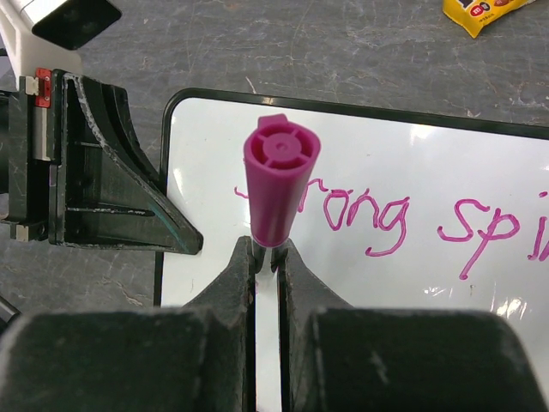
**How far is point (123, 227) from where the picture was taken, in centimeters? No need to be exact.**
Its depth is about 21 cm.

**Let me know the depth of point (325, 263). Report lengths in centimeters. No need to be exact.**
It's 19 cm away.

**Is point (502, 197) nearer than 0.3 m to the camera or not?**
Yes

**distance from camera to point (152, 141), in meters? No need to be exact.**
It's 0.38 m away.

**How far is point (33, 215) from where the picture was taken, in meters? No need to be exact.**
Maybe 0.19 m.

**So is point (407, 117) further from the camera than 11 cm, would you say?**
Yes

